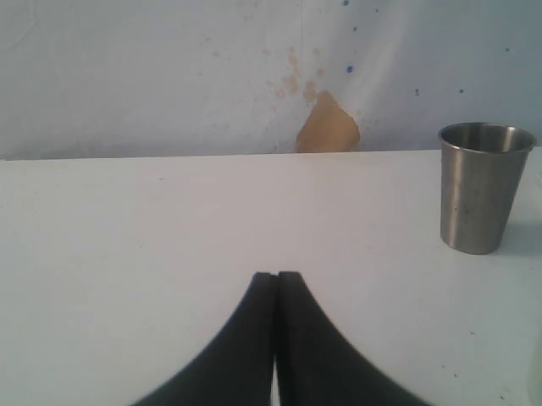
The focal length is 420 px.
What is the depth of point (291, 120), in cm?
78.7
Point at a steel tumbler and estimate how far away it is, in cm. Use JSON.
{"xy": [479, 187], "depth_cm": 39.9}
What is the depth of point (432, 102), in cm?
73.4
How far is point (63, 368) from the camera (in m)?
0.342
